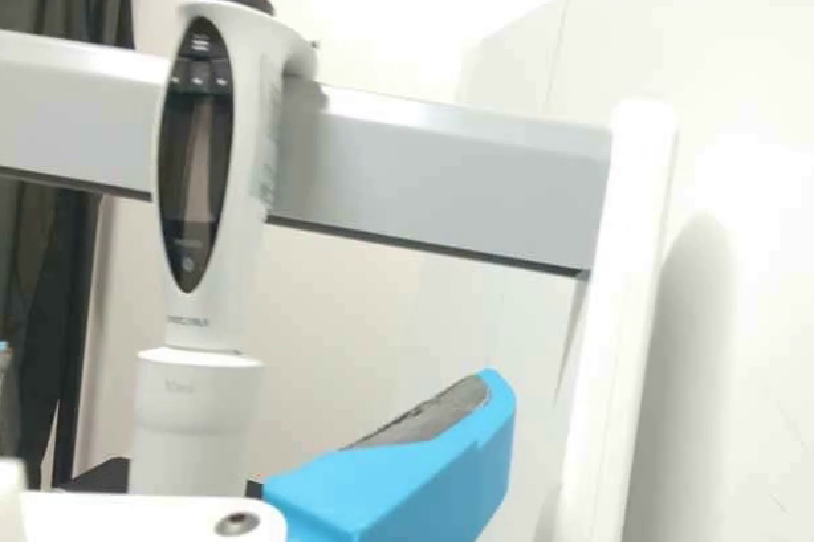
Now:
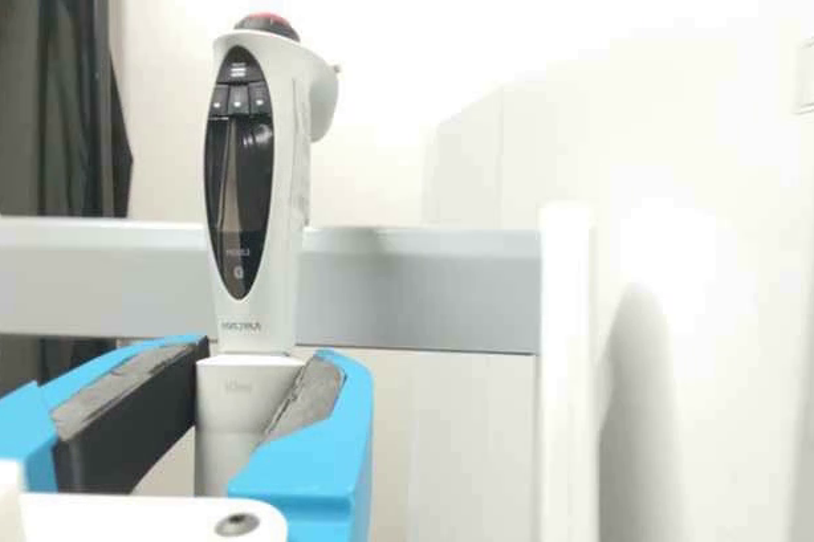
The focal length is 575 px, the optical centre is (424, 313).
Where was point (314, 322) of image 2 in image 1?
[328, 200]
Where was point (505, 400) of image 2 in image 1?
[516, 343]
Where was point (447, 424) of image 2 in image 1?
[442, 367]
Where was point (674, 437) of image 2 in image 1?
[722, 391]
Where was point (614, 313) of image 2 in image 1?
[668, 248]
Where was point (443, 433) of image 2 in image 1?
[436, 376]
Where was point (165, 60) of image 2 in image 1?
out of view
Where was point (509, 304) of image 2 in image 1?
[561, 209]
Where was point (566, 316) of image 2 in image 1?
[628, 230]
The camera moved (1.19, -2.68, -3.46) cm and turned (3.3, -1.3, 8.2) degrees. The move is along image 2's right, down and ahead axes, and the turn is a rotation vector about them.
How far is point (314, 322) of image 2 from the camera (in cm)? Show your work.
Match in image 1: (328, 200)
Lens distortion: small
With the camera's turn undone = (328, 200) rotated by (-3.3, 1.3, -8.2) degrees = (330, 248)
Parallax in y = 248 − 322 = -74 px
Pixels from centre = 248 − 313 = -65 px
Depth = (focal length × move down − pixels from centre × move ahead) ÷ parallax = (575 × (-2.68) − (-65) × (-3.46)) ÷ (-74) = (-1541 − 224.9) ÷ (-74) = -1765.9 ÷ (-74) = 23.9 cm
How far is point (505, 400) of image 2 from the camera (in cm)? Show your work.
Match in image 1: (516, 343)
Lens distortion: small
With the camera's turn undone = (516, 343) rotated by (-3.3, 1.3, -8.2) degrees = (536, 362)
Parallax in y = 362 − 400 = -38 px
Pixels from centre = 362 − 313 = 49 px
Depth = (focal length × move down − pixels from centre × move ahead) ÷ parallax = (575 × (-2.68) − 49 × (-3.46)) ÷ (-38) = (-1541 − (-169.54)) ÷ (-38) = -1371.46 ÷ (-38) = 36.1 cm
